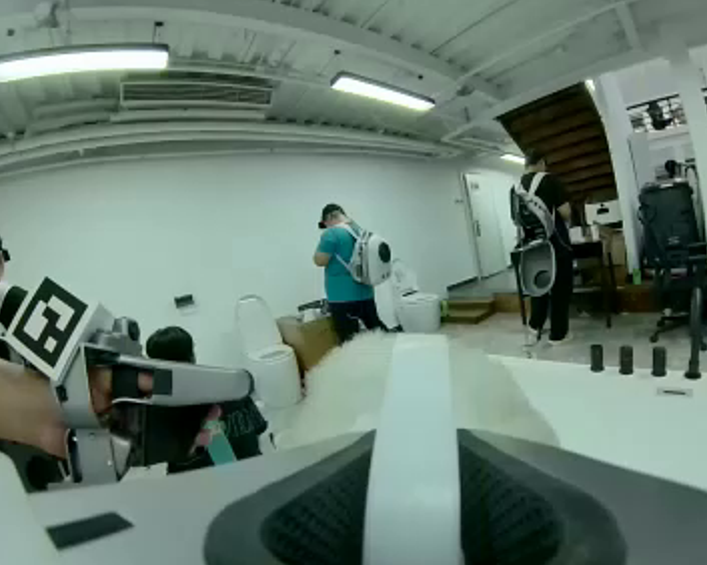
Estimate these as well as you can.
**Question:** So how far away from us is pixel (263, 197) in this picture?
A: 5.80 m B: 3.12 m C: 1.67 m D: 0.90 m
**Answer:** B

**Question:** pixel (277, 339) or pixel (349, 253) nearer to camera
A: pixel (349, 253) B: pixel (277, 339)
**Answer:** A

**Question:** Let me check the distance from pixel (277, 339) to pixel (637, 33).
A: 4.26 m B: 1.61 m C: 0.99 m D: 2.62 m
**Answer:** A

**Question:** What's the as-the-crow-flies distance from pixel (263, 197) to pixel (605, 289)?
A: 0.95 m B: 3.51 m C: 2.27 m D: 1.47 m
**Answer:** B

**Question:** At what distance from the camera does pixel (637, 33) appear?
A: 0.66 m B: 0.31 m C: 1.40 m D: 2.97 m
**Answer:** C

